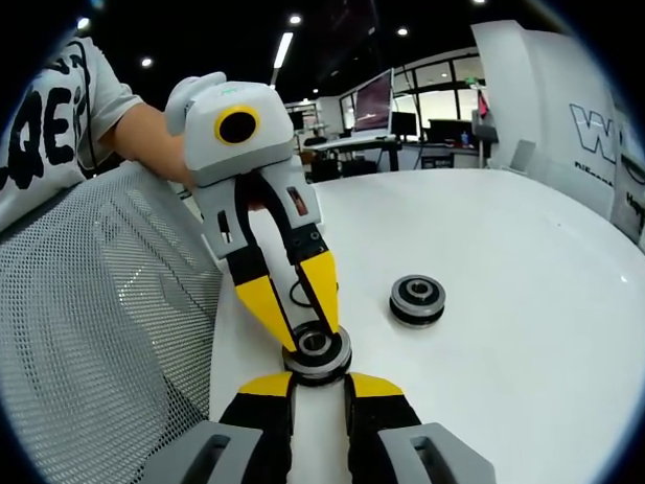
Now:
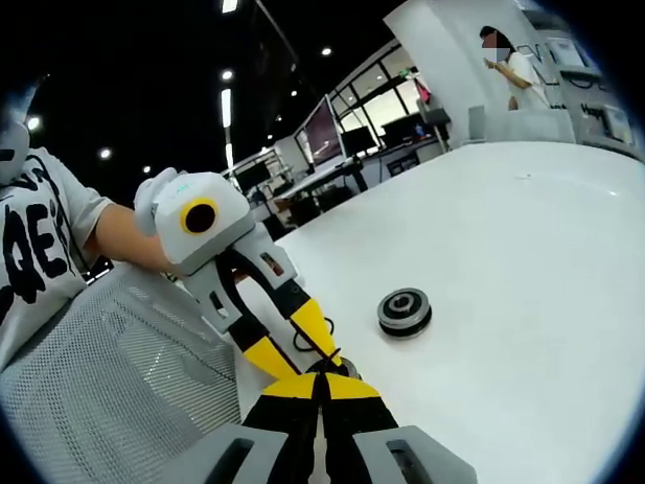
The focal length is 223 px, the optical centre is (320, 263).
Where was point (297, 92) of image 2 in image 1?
[359, 59]
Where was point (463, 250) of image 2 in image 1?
[485, 262]
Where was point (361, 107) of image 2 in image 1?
[415, 94]
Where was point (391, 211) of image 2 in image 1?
[421, 199]
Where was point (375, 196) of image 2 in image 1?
[408, 179]
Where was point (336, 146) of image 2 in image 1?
[381, 120]
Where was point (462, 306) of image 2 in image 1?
[474, 315]
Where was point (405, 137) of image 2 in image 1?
[447, 138]
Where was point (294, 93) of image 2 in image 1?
[356, 58]
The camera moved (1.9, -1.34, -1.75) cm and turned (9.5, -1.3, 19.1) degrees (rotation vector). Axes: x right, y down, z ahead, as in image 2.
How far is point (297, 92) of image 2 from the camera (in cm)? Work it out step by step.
Match in image 1: (359, 59)
Lens distortion: too large to triangulate
Depth: about 292.0 cm
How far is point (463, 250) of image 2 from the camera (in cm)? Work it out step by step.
Match in image 1: (485, 262)
Lens distortion: too large to triangulate
Depth: about 20.0 cm
